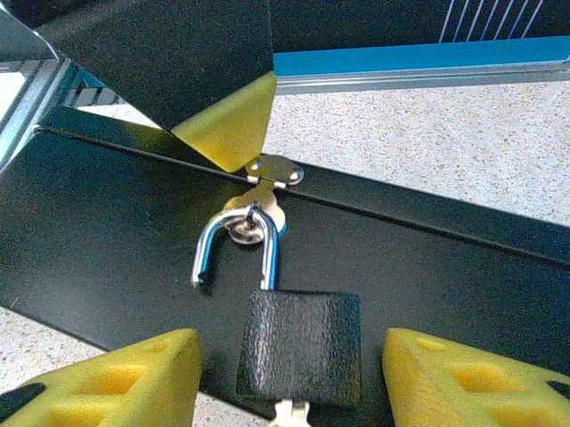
Prompt: If I'm looking through this camera, how far away is the key @ x=289, y=412?
Response: around 3.2 in

Prompt: What is the Euclidean distance from the gripper fingertips to the padlock @ x=299, y=348?
Response: around 0.4 in

Prompt: Q: how far are the fingertips from the hasp @ x=274, y=169?
Response: around 2.5 in

Prompt: Move the end effector until it points at the key @ x=289, y=412 — how far in each direction, sideways and vertical?
Response: 0.0 in left and 0.2 in down

